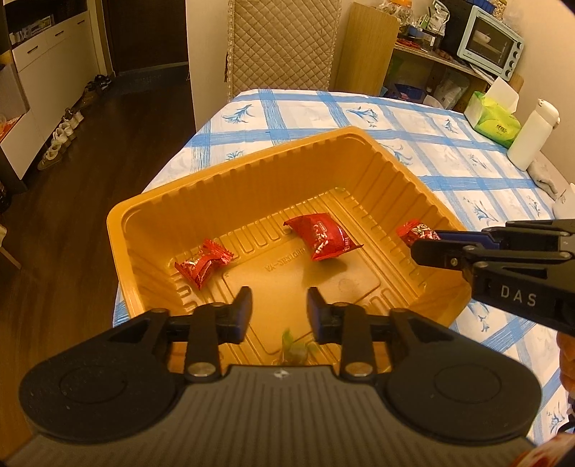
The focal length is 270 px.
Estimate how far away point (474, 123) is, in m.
0.488
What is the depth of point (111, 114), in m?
1.706
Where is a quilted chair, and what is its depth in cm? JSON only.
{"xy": [280, 43], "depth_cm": 85.4}
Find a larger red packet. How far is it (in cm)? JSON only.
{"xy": [323, 237], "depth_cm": 22.8}
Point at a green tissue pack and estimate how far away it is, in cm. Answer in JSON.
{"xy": [497, 120], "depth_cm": 44.5}
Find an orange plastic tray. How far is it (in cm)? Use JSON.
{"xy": [230, 180], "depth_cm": 22.9}
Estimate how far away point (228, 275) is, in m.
0.235
